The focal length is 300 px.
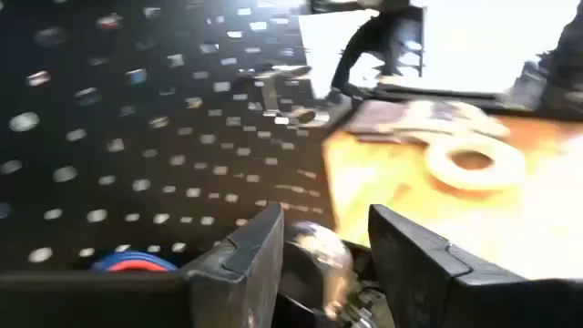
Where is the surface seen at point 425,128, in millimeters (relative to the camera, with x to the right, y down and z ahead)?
(253, -75, 564)

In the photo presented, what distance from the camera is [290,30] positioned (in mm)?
234

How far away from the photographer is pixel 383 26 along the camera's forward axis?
89.93 inches

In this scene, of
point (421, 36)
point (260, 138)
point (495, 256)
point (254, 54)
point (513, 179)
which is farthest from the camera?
point (421, 36)

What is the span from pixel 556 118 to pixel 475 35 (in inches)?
78.52

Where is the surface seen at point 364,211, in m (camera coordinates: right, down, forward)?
(0.109, 0.069, 0.452)

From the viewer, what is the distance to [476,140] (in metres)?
0.478

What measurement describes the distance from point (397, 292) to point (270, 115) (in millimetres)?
181

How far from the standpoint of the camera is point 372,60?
250.6 centimetres

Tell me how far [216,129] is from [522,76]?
0.676 meters

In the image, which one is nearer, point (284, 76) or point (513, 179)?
point (284, 76)

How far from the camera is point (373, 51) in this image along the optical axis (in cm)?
245.6

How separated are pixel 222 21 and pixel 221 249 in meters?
0.164

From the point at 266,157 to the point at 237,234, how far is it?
0.170 metres

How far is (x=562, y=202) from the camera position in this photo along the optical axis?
390 mm

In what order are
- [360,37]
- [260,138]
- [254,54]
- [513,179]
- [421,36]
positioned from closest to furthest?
[254,54] → [260,138] → [513,179] → [421,36] → [360,37]

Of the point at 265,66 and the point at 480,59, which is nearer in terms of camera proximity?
the point at 265,66

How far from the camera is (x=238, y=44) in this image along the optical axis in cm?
19.9

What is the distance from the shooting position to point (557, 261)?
1.072 feet

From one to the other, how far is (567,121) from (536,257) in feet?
1.164

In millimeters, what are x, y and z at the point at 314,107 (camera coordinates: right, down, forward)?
(20, -56, 279)

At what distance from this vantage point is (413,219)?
1.379 feet

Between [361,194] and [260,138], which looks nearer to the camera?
[260,138]
